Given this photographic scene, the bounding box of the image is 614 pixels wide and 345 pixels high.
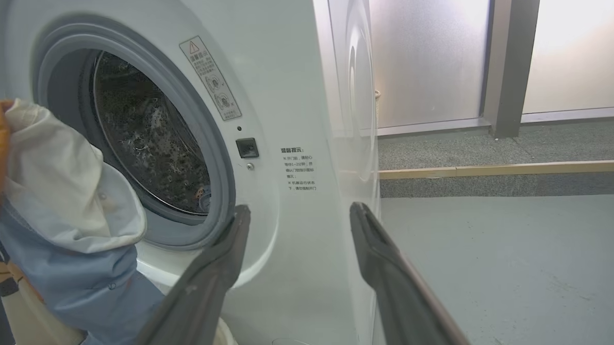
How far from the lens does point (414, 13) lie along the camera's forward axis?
0.971 m

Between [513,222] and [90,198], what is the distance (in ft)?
3.241

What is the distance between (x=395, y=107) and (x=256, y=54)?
1067 millimetres

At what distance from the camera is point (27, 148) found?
18.3cm

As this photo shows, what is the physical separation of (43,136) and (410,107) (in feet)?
3.920

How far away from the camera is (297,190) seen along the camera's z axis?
254 mm

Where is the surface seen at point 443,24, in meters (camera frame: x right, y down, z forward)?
(0.522, -0.567, 0.968)

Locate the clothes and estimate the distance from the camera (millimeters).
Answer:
(69, 218), 200 millimeters

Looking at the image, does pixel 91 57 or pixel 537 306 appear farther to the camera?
pixel 537 306

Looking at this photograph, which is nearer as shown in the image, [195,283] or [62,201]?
[195,283]

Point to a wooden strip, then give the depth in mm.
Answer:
(502,170), 835 mm

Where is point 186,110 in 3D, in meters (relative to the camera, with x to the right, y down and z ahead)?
(-0.127, -0.065, 0.261)

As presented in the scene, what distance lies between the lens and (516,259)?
0.643m

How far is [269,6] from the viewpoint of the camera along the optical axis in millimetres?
184

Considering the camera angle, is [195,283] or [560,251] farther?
[560,251]

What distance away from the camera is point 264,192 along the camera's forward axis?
290mm

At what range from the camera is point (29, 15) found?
26.3 cm

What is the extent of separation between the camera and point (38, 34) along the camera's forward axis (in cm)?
27.3

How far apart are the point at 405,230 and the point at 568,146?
649mm
